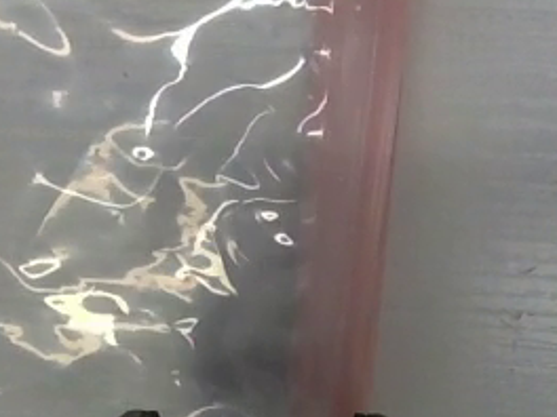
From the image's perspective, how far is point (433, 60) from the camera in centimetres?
14.2

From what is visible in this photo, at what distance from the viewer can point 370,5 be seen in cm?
14.1

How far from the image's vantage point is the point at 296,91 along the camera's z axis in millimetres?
146

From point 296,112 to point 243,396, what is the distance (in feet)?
0.186

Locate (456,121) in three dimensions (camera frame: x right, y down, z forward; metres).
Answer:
(0.030, -0.014, 0.144)

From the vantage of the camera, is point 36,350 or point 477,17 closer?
point 477,17

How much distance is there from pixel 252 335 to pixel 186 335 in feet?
0.042

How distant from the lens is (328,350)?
0.515ft

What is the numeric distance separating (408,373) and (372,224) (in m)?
0.031

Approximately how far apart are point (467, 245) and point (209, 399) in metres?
0.059

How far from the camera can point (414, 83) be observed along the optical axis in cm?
14.3

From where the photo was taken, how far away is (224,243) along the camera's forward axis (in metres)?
0.154

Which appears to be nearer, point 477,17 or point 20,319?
point 477,17

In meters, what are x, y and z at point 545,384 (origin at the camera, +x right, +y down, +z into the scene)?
(0.051, 0.033, 0.154)

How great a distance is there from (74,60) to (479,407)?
9.8 centimetres

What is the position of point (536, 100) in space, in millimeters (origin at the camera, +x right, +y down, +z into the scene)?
(43, -18, 141)

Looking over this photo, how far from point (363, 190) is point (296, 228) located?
14 mm

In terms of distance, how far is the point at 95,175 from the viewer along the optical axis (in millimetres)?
154

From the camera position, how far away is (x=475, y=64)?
0.462 feet

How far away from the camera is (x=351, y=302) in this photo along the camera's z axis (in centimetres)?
15.4
